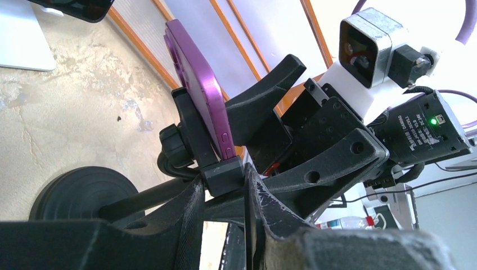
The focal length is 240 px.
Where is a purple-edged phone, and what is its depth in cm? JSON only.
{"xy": [196, 74], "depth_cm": 10.3}
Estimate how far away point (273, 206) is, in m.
0.095
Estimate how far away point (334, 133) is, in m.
0.180
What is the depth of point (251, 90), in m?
0.215
